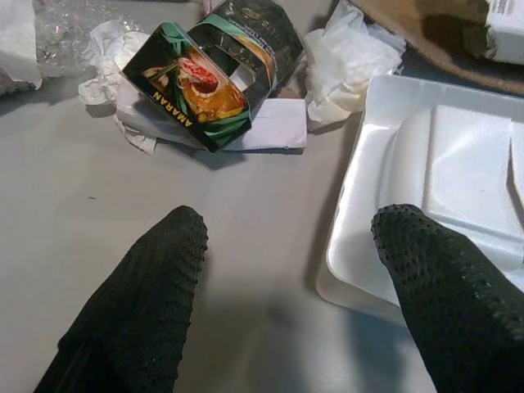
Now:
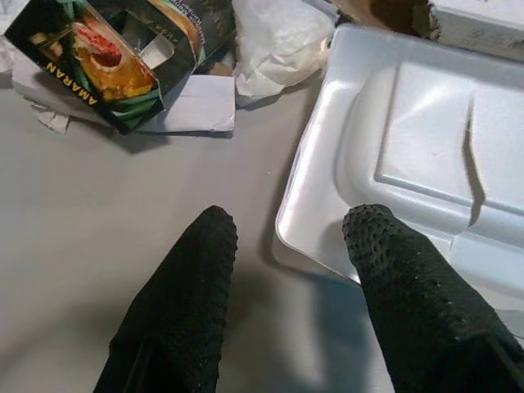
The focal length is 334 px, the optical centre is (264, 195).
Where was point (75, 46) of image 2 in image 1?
[179, 77]
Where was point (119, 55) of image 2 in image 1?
[216, 83]
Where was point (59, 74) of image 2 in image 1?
[163, 102]
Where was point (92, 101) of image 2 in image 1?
[188, 123]
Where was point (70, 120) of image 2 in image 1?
[157, 142]
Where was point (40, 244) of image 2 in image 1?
hidden
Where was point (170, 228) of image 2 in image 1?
[254, 236]
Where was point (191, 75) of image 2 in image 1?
[266, 99]
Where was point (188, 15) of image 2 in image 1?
[264, 47]
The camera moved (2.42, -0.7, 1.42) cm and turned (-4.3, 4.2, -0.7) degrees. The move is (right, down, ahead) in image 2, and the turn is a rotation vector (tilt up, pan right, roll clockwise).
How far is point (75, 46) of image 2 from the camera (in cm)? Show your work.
Match in image 1: (179, 77)
Lens distortion: small
Without the rotation = (179, 77) rotated by (4.3, -4.2, 0.7) degrees = (151, 44)
Parallax in x = 151 − 75 = 76 px
Pixels from centre = 151 − 264 = -113 px
Depth = (focal length × move right − pixels from centre × move ahead) / parallax = (334 × 2.42 − (-113) × 1.42) / 76 = (808.28 − (-160.46)) / 76 = 968.74 / 76 = 12.7 cm
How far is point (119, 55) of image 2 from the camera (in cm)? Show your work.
Match in image 1: (216, 83)
Lens distortion: small
Without the rotation = (216, 83) rotated by (4.3, -4.2, 0.7) degrees = (191, 52)
Parallax in x = 191 − 119 = 72 px
Pixels from centre = 191 − 264 = -73 px
Depth = (focal length × move right − pixels from centre × move ahead) / parallax = (334 × 2.42 − (-73) × 1.42) / 72 = (808.28 − (-103.66)) / 72 = 911.94 / 72 = 12.7 cm
